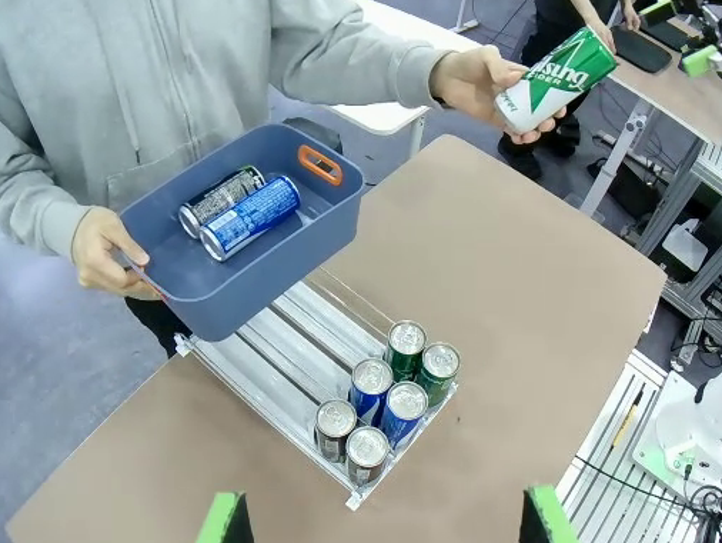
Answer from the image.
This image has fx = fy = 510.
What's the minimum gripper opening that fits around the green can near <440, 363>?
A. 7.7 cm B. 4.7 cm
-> B
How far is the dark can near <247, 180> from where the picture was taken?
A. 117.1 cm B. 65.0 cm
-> B
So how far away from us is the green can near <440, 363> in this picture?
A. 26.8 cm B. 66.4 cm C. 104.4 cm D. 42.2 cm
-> B
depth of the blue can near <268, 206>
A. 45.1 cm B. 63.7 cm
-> B
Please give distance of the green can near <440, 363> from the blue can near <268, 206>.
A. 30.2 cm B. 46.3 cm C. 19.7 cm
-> A
